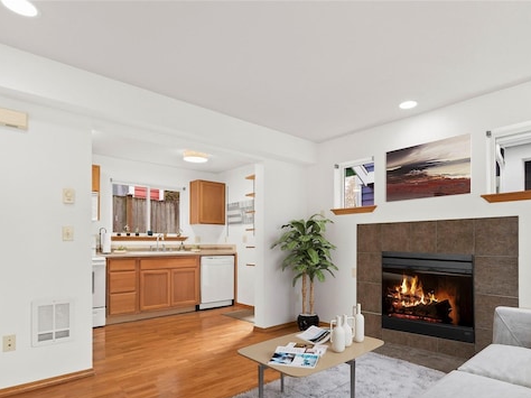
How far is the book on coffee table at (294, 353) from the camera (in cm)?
208.7
